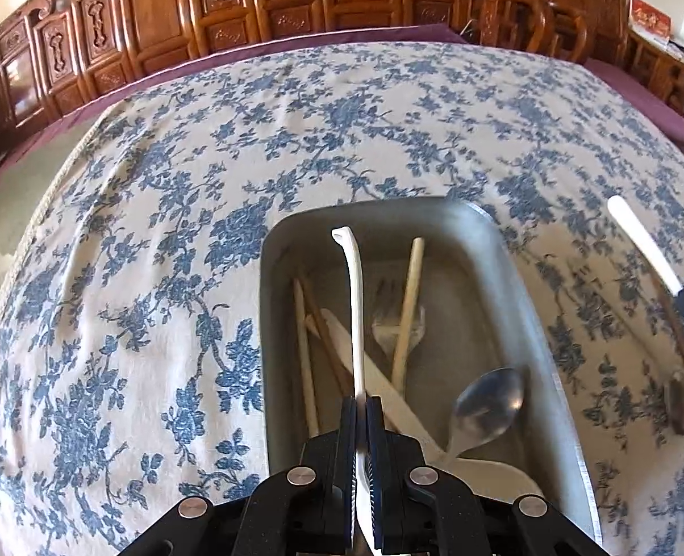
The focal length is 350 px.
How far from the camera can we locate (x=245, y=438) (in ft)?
0.552

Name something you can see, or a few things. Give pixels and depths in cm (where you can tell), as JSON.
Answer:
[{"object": "plastic fork", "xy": [391, 326], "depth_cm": 17.8}, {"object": "metal spoon", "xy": [488, 406], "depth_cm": 13.9}, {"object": "floral tabletop", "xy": [136, 218], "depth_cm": 28.5}, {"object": "grey bin", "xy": [470, 299], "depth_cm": 20.5}, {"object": "white plastic utensil", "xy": [357, 321]}]

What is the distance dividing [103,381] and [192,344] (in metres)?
0.077

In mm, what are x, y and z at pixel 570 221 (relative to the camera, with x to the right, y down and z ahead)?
(188, -53, 244)

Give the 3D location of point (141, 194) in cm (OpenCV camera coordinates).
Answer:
(-20.2, -9.0, 30.6)

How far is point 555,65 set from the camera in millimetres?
507

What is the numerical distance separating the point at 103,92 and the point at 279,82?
110.2 cm

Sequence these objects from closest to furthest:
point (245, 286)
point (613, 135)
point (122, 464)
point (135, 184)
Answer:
point (122, 464) < point (245, 286) < point (135, 184) < point (613, 135)

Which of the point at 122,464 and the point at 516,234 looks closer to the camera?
the point at 122,464

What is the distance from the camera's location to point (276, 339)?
157 mm

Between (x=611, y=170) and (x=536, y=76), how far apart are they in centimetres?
26.6

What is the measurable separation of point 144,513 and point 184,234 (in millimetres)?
206

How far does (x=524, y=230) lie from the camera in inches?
9.43

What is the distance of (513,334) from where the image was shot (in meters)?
0.160

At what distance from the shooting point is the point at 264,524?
0.187 ft

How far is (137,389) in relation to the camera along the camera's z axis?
0.616 feet

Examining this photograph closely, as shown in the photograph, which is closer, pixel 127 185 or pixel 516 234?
pixel 516 234

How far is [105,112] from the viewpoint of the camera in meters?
0.491
